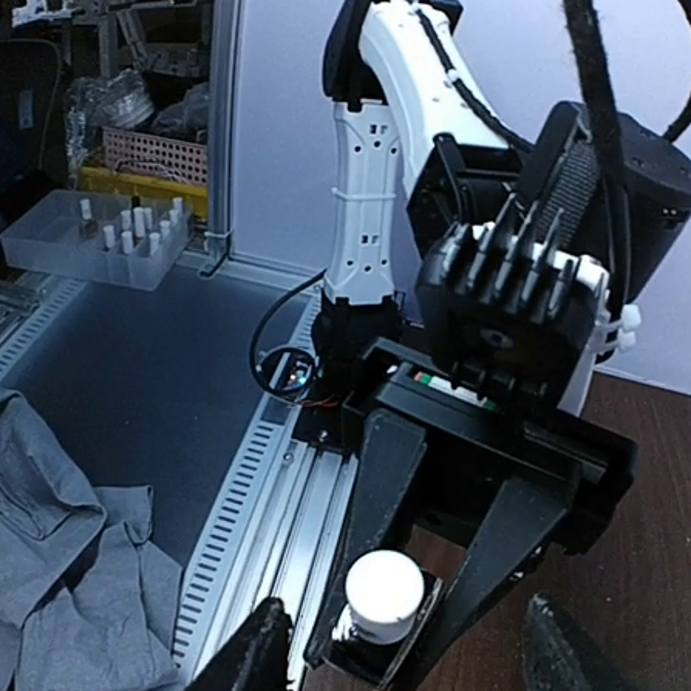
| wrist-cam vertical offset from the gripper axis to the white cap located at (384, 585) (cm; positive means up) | 0.4 |
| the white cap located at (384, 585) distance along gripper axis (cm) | 0.7 |
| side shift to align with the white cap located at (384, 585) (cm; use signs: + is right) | -0.5 |
